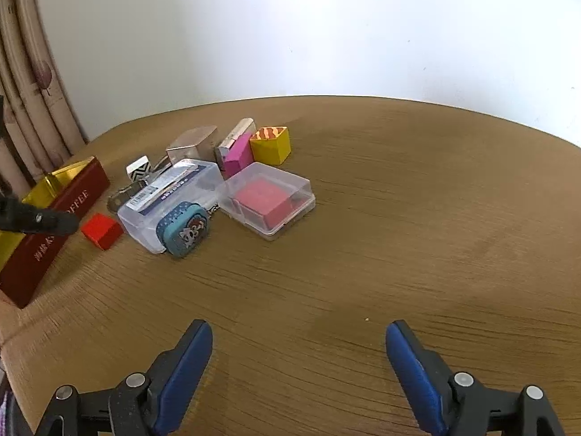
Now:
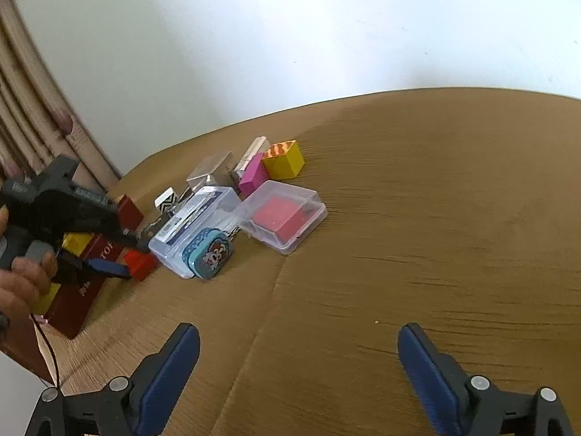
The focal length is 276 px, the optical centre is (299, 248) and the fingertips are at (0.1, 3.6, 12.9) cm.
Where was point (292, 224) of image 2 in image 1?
[280, 210]
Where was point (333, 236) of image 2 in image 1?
[317, 228]
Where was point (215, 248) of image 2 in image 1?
[193, 224]
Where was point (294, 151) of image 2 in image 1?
[284, 137]
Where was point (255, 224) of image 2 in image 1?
[241, 204]
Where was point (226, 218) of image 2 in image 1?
[205, 195]
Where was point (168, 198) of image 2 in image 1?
[142, 166]
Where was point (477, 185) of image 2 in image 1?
[459, 199]
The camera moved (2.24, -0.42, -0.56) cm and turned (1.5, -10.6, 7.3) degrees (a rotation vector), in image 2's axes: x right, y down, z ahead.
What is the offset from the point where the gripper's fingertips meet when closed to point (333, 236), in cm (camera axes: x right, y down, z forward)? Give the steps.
In image 1: (317, 228)
Lens distortion: small
With the camera's turn undone = (317, 228) rotated by (-1.5, 10.6, -7.3) degrees = (367, 229)
Shift in x = 367 − 333 = 34 px
Pixels from centre = 367 − 299 = 68 px
Depth = (focal length × move right − pixels from centre × move ahead) / shift = (276 × 2.24 − 68 × (-0.56)) / 34 = (618.24 − (-38.08)) / 34 = 656.32 / 34 = 19.3 cm
Right of the camera = (x − centre x) × depth / focal length = (333 − 299) × 19.3 / 276 = 2.4 cm
Down from the camera = (y − centre y) × depth / focal length = (236 − 248) × 19.3 / 276 = -0.8 cm
From the fingertips = (right, down, depth) − fingertips = (2.4, -0.8, 19.3) − (0.1, 3.6, 12.9) = (2.3, -4.4, 6.4) cm
Would closing now pinch that exact spot? no
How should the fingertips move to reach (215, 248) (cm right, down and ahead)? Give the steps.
In image 1: (193, 224)
Lens distortion: too large to triangulate
Depth ≈ 21.2 cm
Right of the camera ≈ -6.7 cm
Down from the camera ≈ 0.0 cm
From the fingertips = (right, down, depth) − fingertips = (-6.7, 0.0, 21.2) − (0.1, 3.6, 12.9) = (-6.8, -3.6, 8.3) cm
Would closing now pinch that exact spot? no
